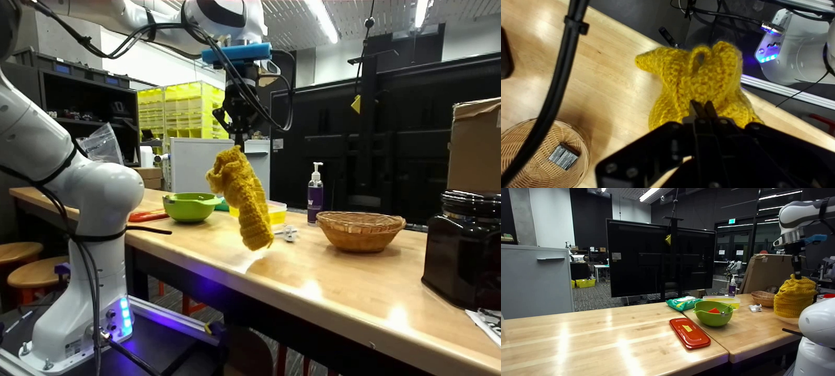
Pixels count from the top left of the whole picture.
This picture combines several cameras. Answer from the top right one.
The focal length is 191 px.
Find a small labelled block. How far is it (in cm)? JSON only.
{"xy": [563, 156], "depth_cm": 38.3}
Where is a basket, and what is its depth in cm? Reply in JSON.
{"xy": [586, 149], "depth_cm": 34.4}
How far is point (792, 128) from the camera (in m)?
0.423
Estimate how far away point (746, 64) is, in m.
0.584
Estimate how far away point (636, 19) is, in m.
1.214
